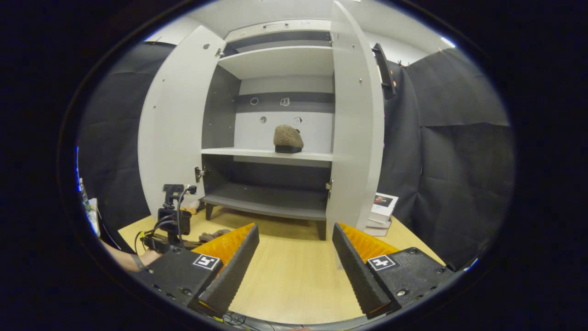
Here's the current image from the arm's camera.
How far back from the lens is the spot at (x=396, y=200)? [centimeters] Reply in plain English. From the viewpoint of this photo, the spot at (x=396, y=200) is 55.7 centimeters away.
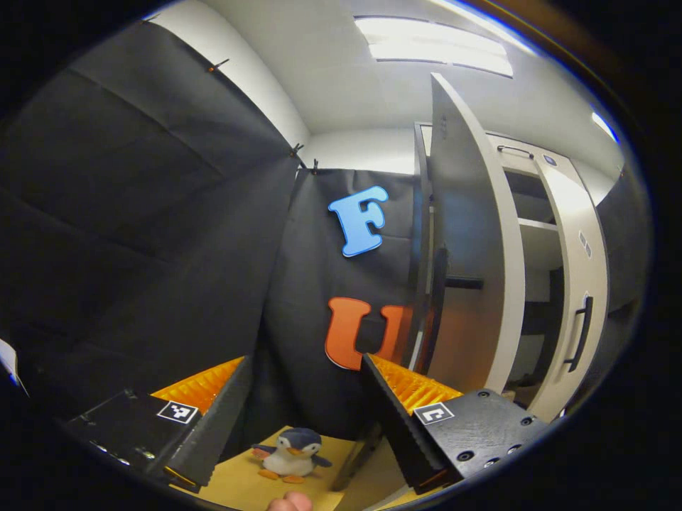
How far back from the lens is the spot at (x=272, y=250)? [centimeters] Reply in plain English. From the viewpoint of this photo, the spot at (x=272, y=250) is 81.6 centimeters away.
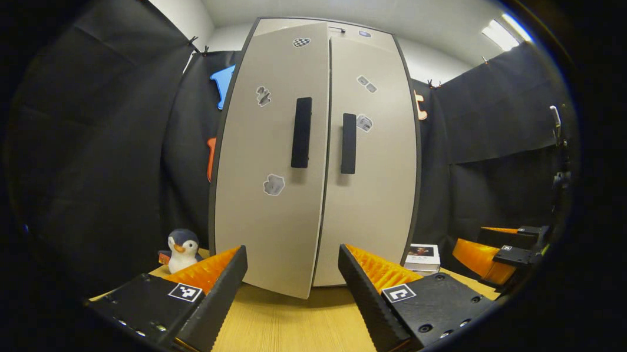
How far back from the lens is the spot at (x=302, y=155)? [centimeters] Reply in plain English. From the viewpoint of this photo, the spot at (x=302, y=155) is 30.9 centimeters away.
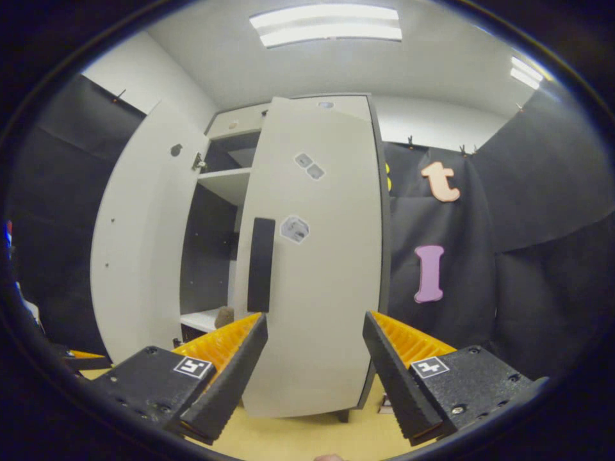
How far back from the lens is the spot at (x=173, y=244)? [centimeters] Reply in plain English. From the viewpoint of this photo, the spot at (x=173, y=244) is 44.4 centimeters away.
